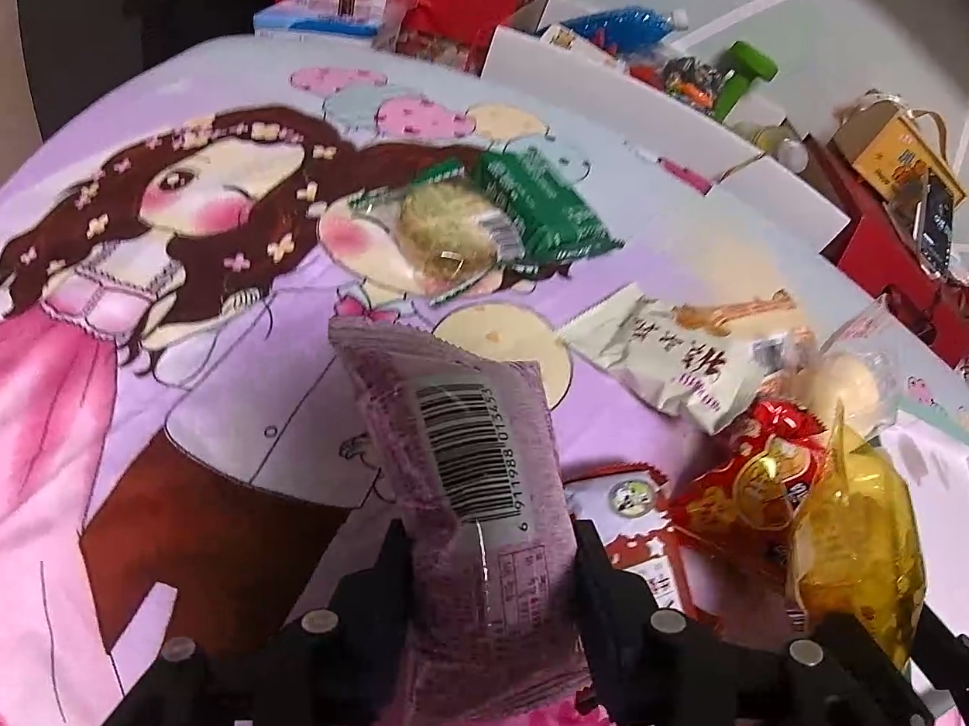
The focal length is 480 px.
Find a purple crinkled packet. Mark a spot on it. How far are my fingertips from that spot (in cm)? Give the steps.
Where the fingertips would meet: pixel (486, 536), depth: about 13.1 cm
Purple crinkled packet: pixel (461, 433), depth: about 10.5 cm
Forward = object depth - fingertip depth = 10.5 - 13.1 = -2.6 cm
Right of the fingertips: about -0.6 cm
Down from the fingertips: about -3.0 cm
Distance = sqrt(forward^2 + right^2 + down^2) = sqrt((-2.6)^2 + (-0.6)^2 + (-3.0)^2) = 4.0 cm
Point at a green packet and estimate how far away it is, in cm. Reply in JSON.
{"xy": [560, 231], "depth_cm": 22.0}
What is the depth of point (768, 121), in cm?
54.2
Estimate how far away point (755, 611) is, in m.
0.176
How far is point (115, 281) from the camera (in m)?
0.160
